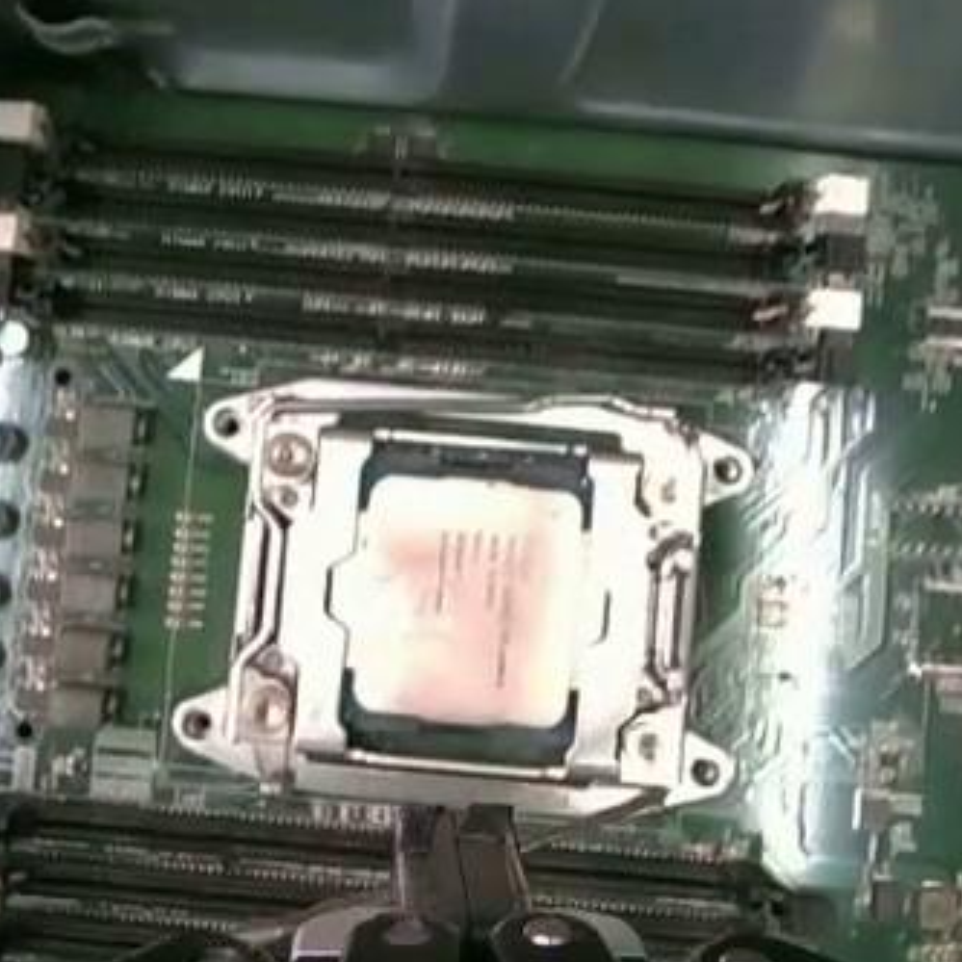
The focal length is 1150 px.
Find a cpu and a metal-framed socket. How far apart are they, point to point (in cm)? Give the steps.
Cpu: pixel (463, 608), depth ≈ 20.8 cm
Metal-framed socket: pixel (261, 567), depth ≈ 21.3 cm
Offset across the image ≈ 3.8 cm
Depth offset = 21.3 - 20.8 = 0.5 cm
Total distance = √(offset across the image² + depth offset²) = √(3.8² + 0.5²) = 3.8 cm
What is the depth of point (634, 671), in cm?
20.8
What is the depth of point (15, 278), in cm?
20.5
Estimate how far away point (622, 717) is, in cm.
20.7
